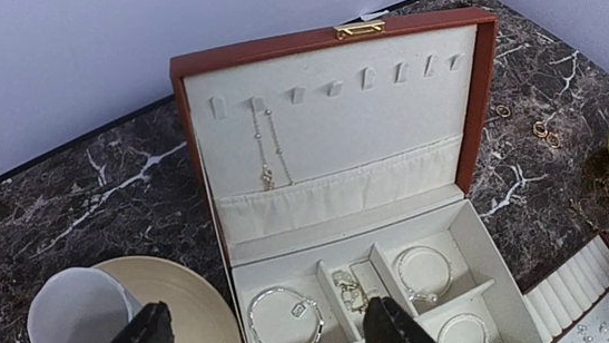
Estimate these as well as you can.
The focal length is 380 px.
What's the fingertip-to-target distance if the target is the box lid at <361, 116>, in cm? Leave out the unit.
20.0
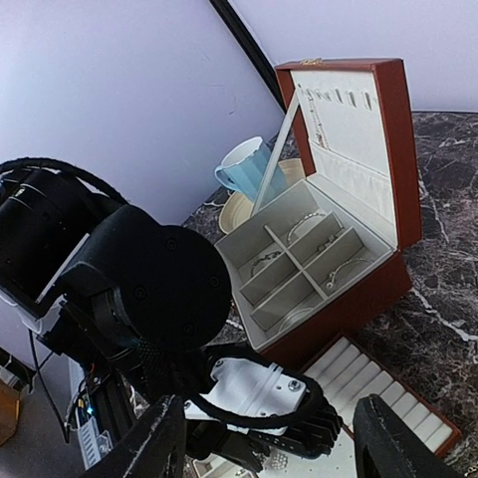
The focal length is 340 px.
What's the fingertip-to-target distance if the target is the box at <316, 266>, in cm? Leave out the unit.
30.9
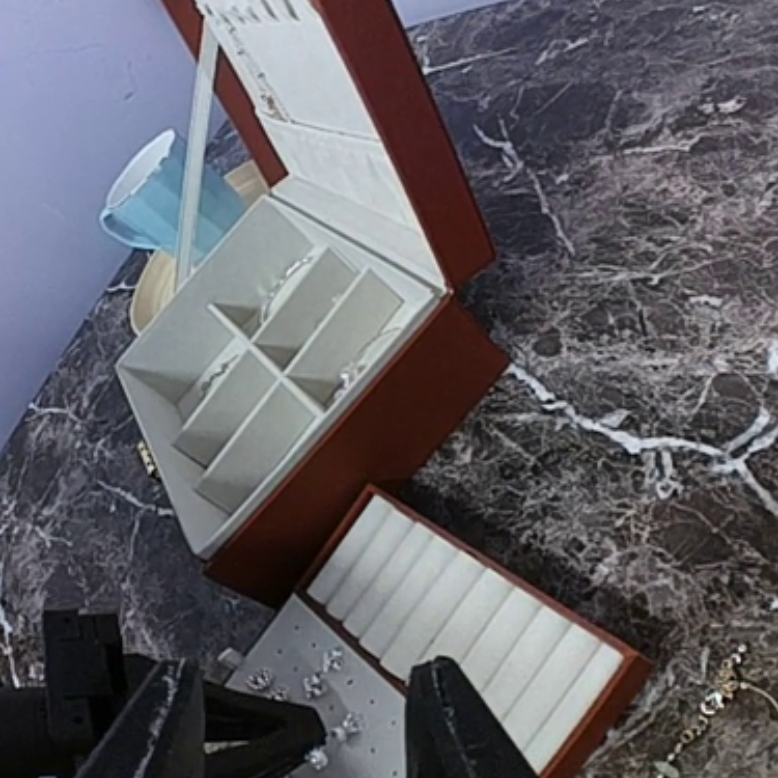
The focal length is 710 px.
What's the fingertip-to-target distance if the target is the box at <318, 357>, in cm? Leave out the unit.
31.0
